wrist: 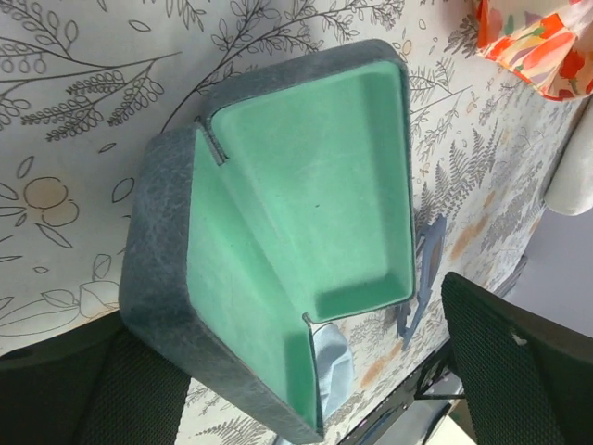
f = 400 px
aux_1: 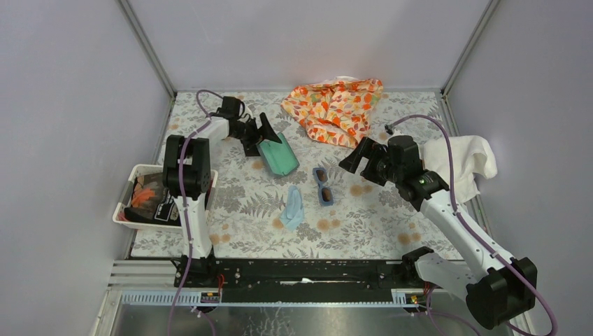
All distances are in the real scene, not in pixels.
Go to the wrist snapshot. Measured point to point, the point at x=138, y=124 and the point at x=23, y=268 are 5.5 centimetres apart.
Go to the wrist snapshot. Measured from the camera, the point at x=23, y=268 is 12.6 centimetres away.
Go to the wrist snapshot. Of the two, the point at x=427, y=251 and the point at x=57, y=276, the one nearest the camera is the point at x=57, y=276.
